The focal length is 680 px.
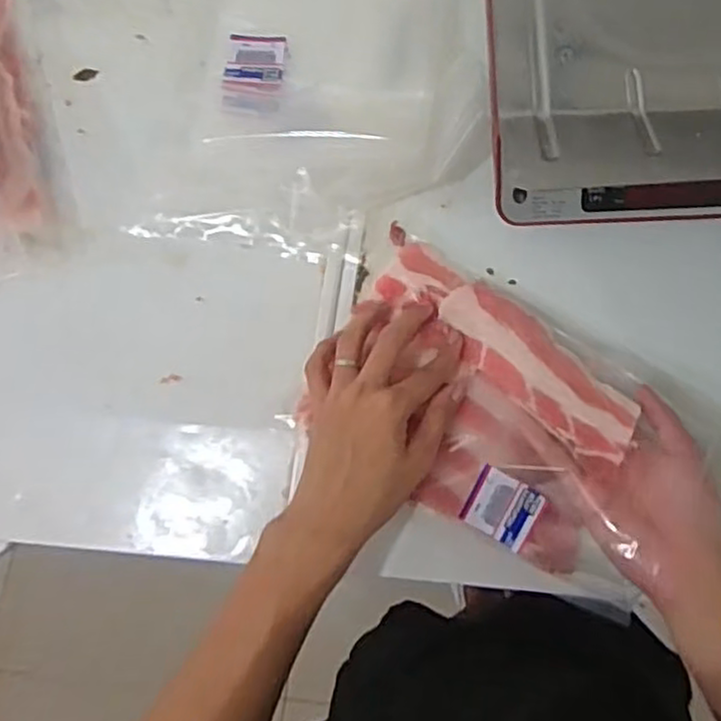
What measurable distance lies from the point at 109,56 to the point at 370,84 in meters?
0.246

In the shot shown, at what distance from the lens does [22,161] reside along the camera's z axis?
62.5 centimetres

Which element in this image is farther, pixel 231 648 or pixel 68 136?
pixel 68 136

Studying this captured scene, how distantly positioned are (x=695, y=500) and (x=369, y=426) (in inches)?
8.91

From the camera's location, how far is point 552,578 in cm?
53.6

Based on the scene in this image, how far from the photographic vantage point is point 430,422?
52.8 cm

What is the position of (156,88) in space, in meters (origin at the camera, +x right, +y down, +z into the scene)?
(-0.183, -0.248, 0.622)

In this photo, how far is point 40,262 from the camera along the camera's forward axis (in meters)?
0.628

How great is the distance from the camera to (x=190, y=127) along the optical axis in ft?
1.990

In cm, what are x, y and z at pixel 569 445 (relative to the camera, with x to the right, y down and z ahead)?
(15.3, 5.9, 50.3)

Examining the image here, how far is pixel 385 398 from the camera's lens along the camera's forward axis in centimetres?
50.0

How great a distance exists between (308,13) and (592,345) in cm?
39.7

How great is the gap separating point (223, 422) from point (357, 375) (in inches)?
5.26

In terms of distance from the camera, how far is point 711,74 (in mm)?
455

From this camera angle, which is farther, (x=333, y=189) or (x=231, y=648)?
(x=333, y=189)

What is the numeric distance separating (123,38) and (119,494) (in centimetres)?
40.0

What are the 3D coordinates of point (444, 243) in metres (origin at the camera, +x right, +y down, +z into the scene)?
(0.073, -0.101, 0.582)

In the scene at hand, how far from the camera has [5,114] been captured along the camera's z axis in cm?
62.1

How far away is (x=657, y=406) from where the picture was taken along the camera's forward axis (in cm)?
49.8

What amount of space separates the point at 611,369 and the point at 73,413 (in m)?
0.444

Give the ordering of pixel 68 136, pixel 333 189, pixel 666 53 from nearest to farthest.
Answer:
1. pixel 666 53
2. pixel 333 189
3. pixel 68 136

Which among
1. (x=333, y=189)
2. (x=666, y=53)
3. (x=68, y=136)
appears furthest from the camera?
(x=68, y=136)
